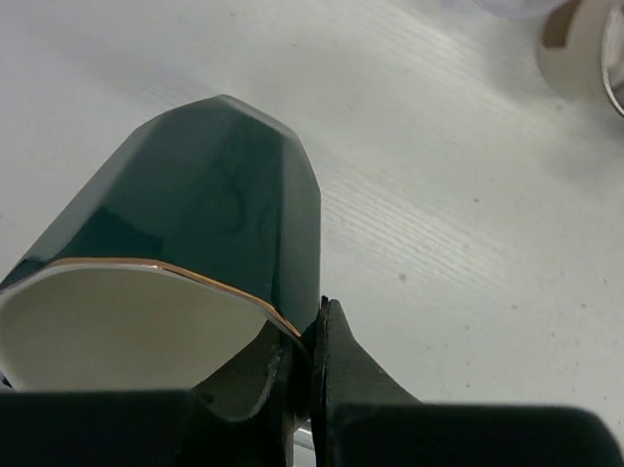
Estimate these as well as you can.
Query: Is the surface at 120,461 nearer the camera than the surface at 134,343, or is it the reverse?
Result: The surface at 120,461
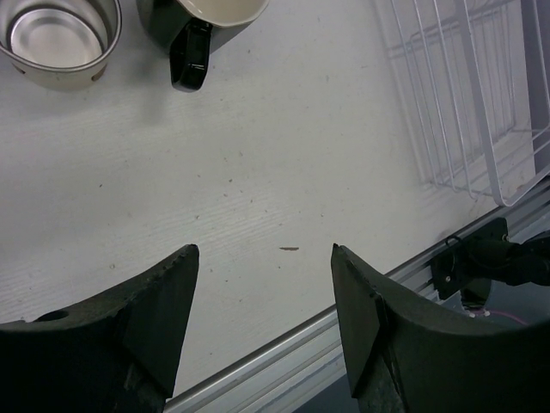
Query: Is the surface at 463,232 nearer the camera than the surface at 122,122, or is it the reverse?
Result: The surface at 122,122
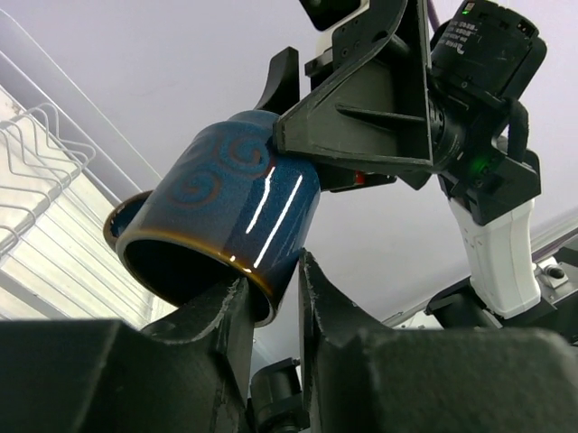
Query: Is the surface at 240,298 nearer the camera than the surface at 484,175, or is it the reverse?
Result: The surface at 240,298
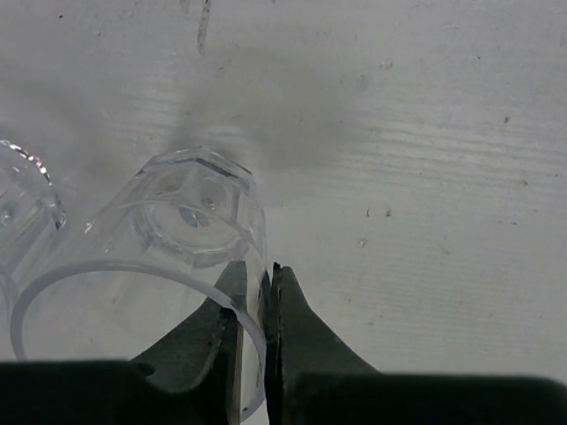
Query: Is the surface at 560,231 nearer the camera than the surface at 224,33, or is it the reverse?
Result: The surface at 224,33
